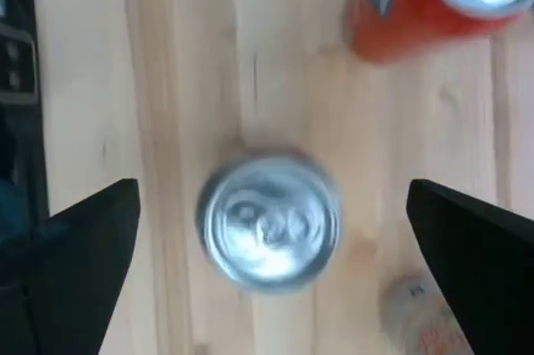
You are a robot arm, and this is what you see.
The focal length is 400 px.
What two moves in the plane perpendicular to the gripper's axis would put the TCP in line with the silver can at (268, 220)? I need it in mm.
3 millimeters to the left, 34 millimeters down
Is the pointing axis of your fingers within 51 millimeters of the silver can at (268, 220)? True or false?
true
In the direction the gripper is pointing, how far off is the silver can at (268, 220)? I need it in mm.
43 millimeters
